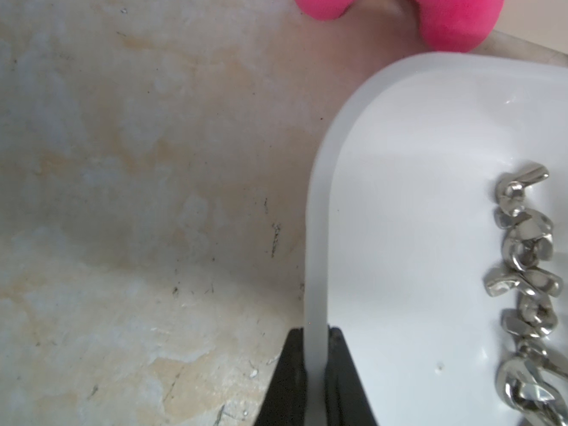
Counting only the direction the gripper points, the storage box near column 410, row 169 is ahead of the jaw tips by 3.2 inches.
To face the storage box near column 410, row 169 head-on, the hand should translate 1.9 inches to the right and 0.8 inches up.
